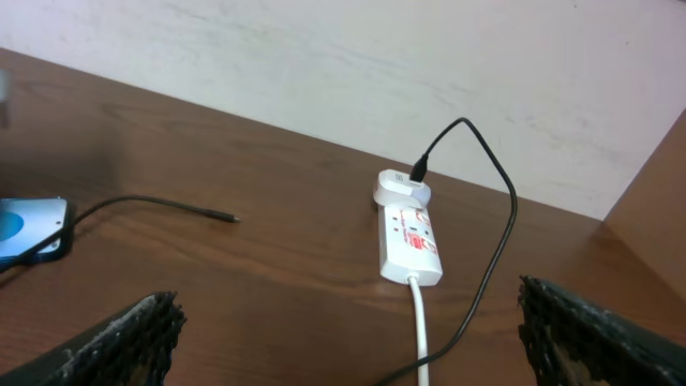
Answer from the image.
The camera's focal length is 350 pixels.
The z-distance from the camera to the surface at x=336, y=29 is 52.8 centimetres.
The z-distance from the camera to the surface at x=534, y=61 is 54.1 centimetres.
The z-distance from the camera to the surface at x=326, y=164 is 53.8 centimetres.
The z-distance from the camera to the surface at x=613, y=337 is 6.3 centimetres.
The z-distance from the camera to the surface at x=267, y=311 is 28.5 centimetres.
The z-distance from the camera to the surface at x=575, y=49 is 53.2 centimetres.
